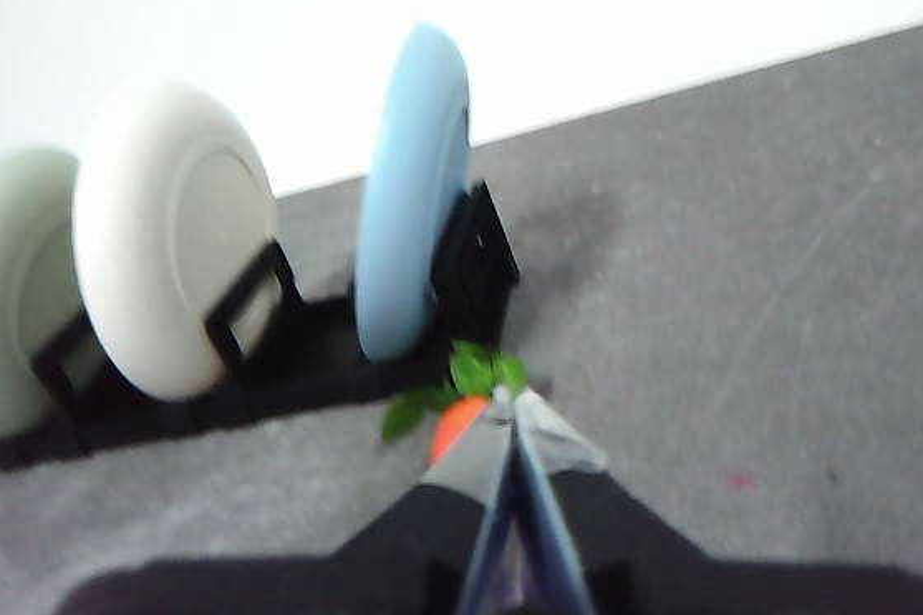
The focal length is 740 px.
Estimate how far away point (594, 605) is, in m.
0.07
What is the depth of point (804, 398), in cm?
34.5
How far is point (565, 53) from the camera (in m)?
0.75
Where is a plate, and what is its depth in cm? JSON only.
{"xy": [415, 181], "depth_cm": 36.3}
